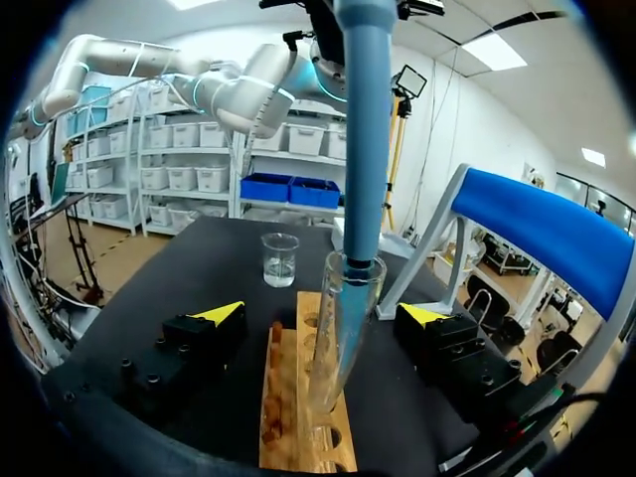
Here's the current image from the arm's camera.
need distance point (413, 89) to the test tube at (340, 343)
184.4 centimeters

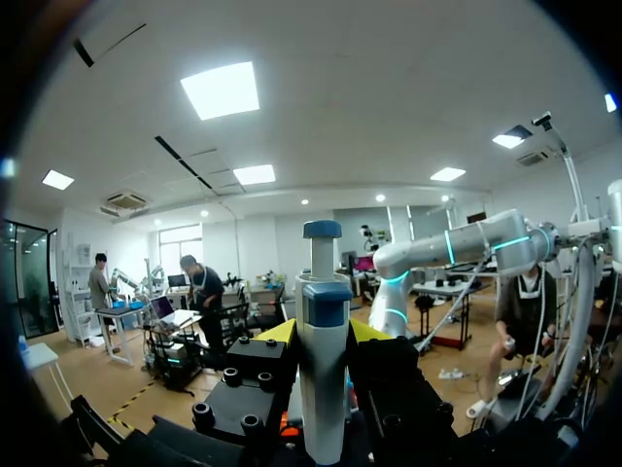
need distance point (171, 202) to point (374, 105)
400.5 centimeters

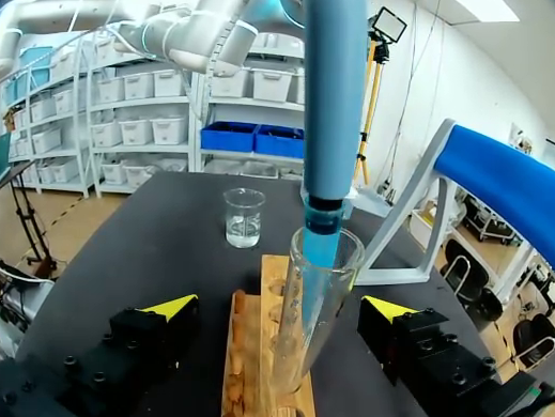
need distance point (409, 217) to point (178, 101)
265.7 centimeters

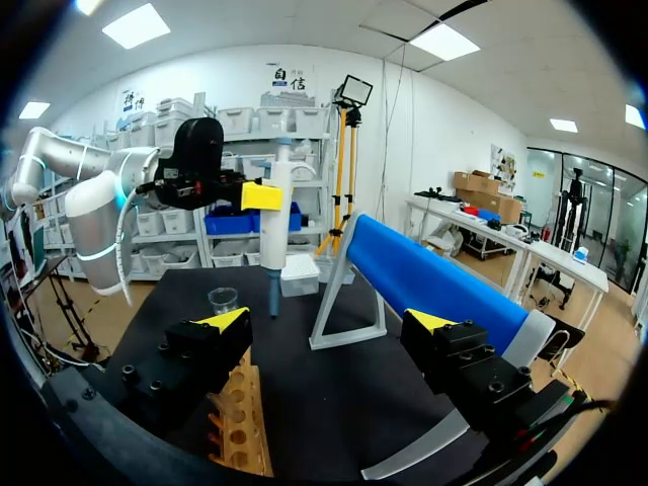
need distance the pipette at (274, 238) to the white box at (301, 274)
33.4 centimeters

